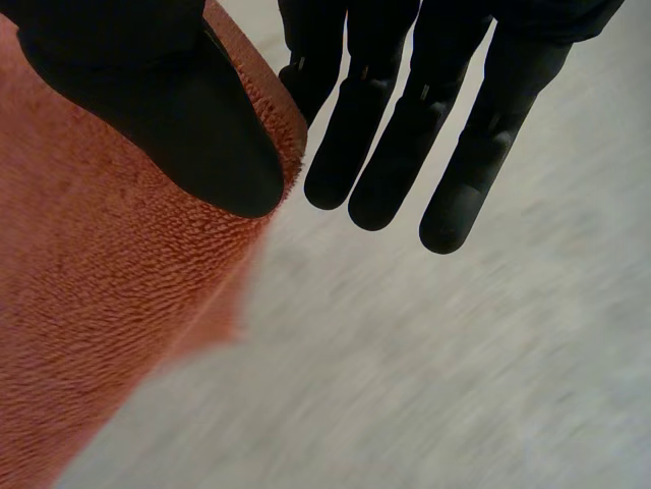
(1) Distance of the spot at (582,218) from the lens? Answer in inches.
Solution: 28.5
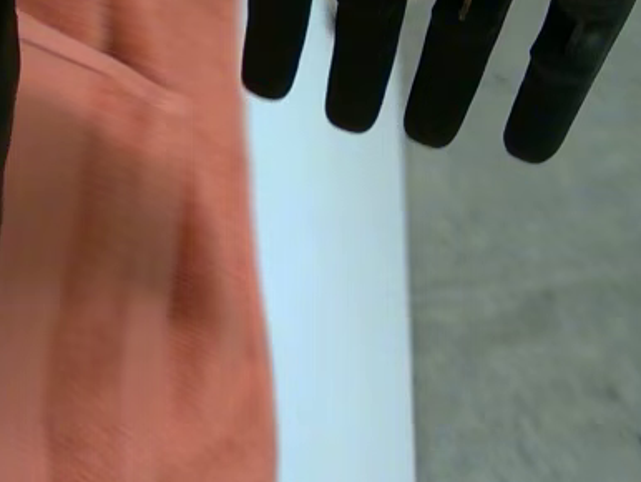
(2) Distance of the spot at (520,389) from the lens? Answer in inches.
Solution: 20.7
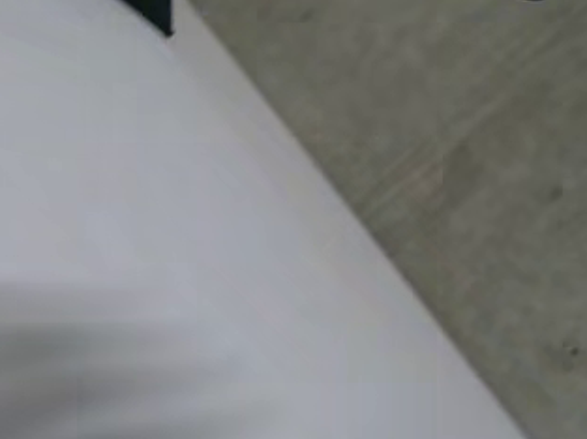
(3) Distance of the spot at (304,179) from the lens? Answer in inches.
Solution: 27.8
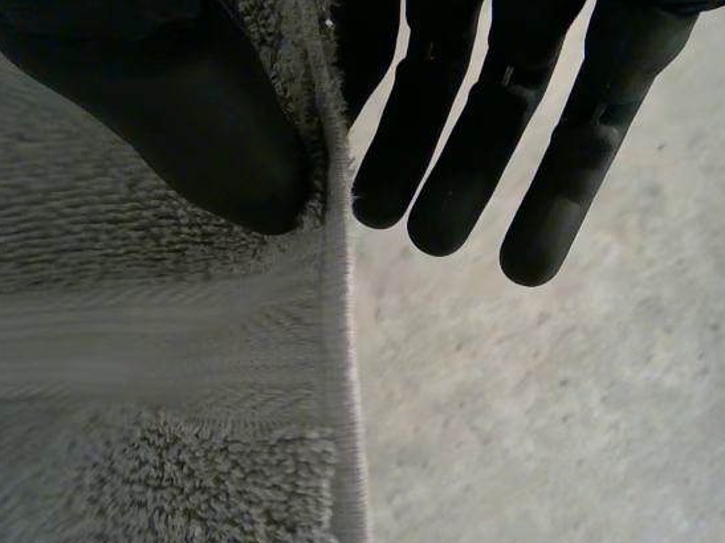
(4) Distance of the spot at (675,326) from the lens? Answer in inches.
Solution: 31.0
